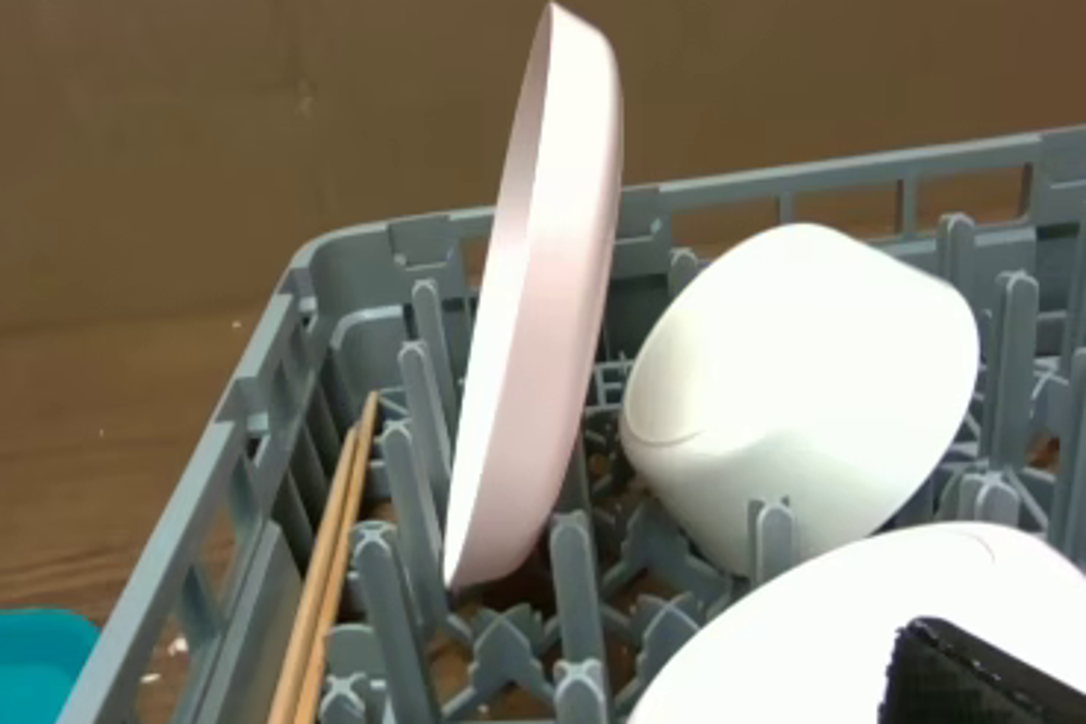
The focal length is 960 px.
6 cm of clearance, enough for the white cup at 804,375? No.
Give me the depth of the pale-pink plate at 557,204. Approx. 22.2 cm.
